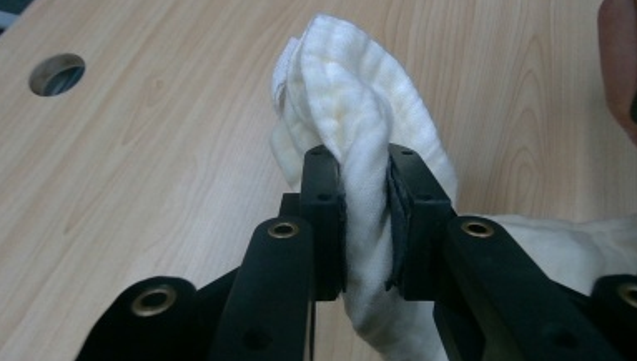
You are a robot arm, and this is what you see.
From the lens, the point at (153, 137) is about 290 mm away.
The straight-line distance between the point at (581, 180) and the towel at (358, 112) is 224 mm.
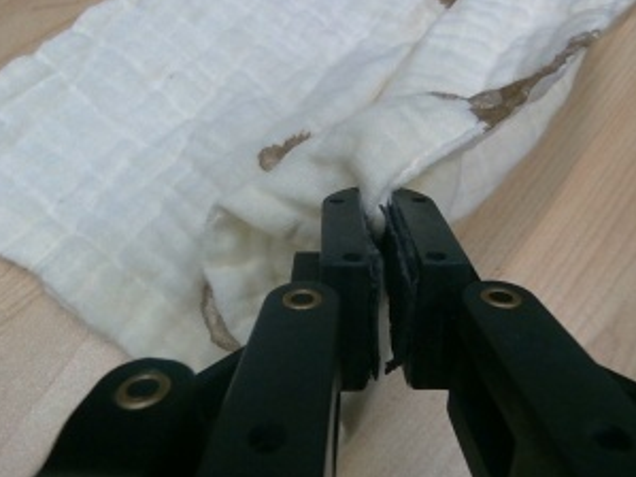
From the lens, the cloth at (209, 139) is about 159 mm away.
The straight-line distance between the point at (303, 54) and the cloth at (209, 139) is 51 mm.
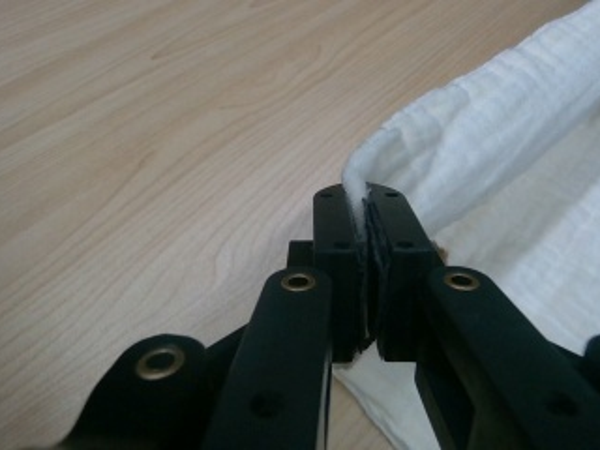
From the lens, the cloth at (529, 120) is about 144 mm away.
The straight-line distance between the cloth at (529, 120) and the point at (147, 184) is 173 mm.
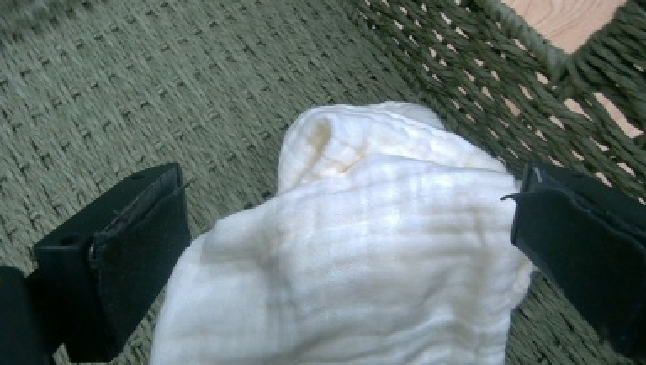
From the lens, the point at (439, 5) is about 146 mm away.
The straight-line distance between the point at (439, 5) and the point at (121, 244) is 142 mm.
